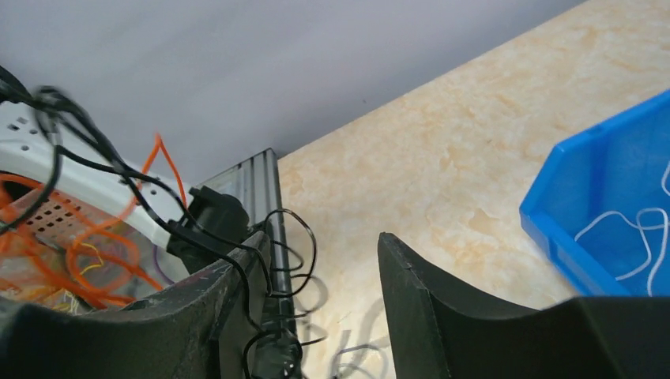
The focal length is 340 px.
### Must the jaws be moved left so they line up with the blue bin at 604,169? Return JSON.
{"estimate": false}

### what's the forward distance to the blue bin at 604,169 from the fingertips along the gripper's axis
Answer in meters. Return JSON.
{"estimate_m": 0.118}

